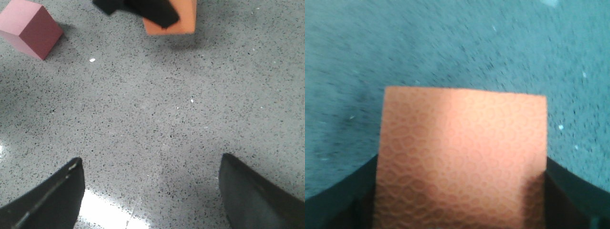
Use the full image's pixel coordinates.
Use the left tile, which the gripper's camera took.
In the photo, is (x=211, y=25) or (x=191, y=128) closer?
(x=191, y=128)

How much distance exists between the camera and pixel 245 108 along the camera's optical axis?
0.29 metres

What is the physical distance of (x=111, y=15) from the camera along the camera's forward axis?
15.35 inches

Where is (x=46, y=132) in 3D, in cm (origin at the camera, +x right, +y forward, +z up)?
(-14.4, 32.5, -3.2)

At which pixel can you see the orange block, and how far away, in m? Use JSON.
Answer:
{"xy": [183, 22], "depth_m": 0.250}

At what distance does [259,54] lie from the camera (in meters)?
0.32

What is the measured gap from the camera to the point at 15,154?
1.049ft

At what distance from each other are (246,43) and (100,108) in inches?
8.73

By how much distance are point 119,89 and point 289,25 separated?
0.25 m

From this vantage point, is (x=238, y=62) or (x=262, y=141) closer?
(x=262, y=141)

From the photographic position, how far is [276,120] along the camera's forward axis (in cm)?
28.1

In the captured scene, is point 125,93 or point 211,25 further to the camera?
point 211,25

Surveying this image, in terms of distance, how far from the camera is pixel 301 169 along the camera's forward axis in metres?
0.26

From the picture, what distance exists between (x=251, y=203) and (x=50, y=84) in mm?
336

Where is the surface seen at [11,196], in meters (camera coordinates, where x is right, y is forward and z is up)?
(-0.176, 0.298, -0.110)

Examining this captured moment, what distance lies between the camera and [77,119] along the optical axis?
0.33 meters

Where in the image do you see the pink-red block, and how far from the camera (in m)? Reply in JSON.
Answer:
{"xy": [30, 28], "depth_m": 0.337}

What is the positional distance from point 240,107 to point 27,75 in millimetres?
317

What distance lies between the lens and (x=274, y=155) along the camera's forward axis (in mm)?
266
